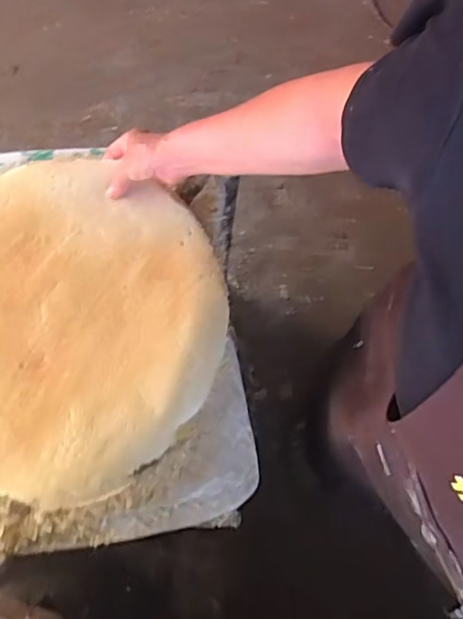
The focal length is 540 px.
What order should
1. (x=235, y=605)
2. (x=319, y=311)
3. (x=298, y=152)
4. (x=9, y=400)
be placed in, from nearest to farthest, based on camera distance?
(x=298, y=152)
(x=9, y=400)
(x=235, y=605)
(x=319, y=311)

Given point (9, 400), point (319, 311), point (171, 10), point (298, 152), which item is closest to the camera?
point (298, 152)

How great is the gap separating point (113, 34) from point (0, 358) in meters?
1.241

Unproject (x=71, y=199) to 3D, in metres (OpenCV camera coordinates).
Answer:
(-0.191, -0.133, 0.630)

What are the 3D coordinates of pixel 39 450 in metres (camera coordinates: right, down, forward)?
(-0.193, 0.132, 0.587)

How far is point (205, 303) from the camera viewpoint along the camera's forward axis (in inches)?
24.60

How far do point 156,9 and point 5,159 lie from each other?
3.544 ft

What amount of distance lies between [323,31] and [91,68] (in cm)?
71.7

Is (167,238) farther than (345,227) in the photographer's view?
No

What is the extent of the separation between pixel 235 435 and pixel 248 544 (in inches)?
26.10

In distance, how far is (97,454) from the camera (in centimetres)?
58.3

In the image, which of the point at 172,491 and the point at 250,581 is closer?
the point at 172,491

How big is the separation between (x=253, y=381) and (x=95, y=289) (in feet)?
2.362

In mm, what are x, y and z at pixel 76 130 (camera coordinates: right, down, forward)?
(-441, -507, 1460)

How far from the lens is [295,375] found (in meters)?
1.299

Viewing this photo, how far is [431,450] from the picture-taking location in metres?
0.323

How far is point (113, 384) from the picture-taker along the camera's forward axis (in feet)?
2.000

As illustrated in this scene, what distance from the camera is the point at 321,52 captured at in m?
1.520

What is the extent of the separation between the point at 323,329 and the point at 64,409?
0.830 metres

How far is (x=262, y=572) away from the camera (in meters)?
1.240

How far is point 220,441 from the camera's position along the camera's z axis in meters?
0.647

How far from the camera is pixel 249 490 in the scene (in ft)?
2.164
